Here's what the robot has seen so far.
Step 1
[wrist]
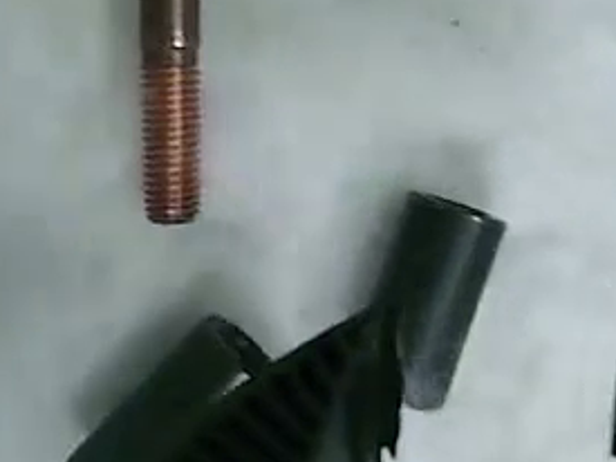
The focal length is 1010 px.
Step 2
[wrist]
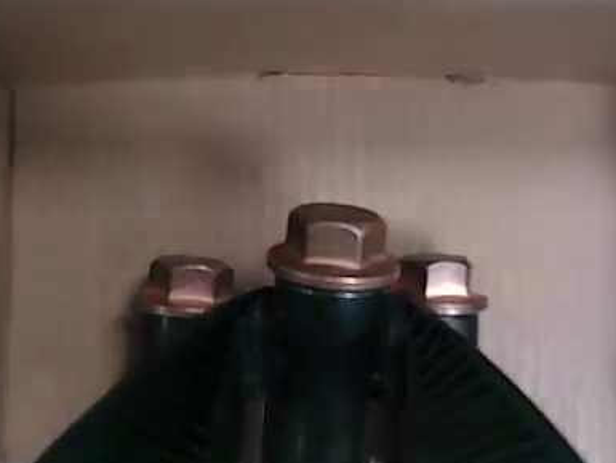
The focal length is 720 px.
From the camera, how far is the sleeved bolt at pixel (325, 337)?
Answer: 11 centimetres
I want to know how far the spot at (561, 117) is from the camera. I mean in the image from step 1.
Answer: 17 centimetres
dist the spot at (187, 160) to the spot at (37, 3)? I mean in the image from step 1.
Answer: 3 centimetres
